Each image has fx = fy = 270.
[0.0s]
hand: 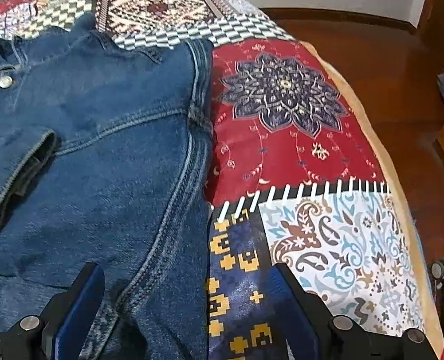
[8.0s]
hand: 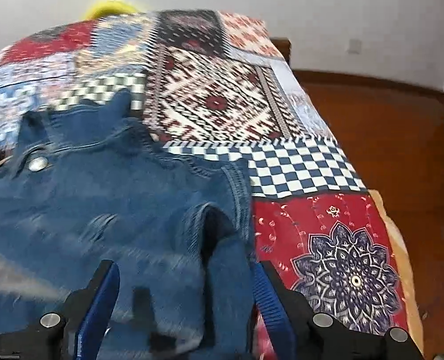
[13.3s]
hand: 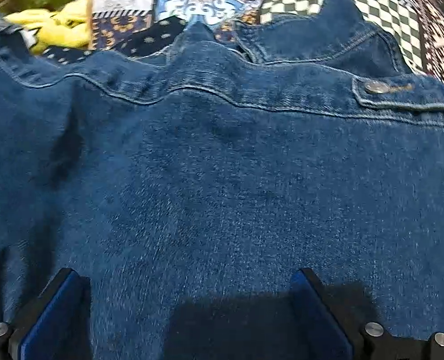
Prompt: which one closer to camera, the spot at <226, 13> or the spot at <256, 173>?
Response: The closer one is the spot at <256, 173>.

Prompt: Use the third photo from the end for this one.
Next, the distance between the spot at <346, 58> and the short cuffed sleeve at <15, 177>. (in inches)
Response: Straight line: 55.5 inches.

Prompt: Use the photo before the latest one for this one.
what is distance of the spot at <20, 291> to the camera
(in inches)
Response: 5.9 inches or so.

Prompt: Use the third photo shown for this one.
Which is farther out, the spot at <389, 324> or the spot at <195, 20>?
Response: The farther one is the spot at <195, 20>.

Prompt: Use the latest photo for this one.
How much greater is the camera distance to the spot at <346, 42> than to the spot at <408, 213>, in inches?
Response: That's about 1.7 inches.

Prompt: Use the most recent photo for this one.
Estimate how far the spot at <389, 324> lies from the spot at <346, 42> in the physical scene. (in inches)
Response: I get 6.6 inches.

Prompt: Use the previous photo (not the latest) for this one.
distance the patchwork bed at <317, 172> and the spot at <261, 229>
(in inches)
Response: Around 4.2 inches, point to point.

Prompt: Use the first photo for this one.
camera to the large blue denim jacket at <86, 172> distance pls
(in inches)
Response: 6.6 inches, roughly.

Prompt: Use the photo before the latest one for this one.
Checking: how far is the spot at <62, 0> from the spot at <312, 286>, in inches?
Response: Somewhere around 58.1 inches.

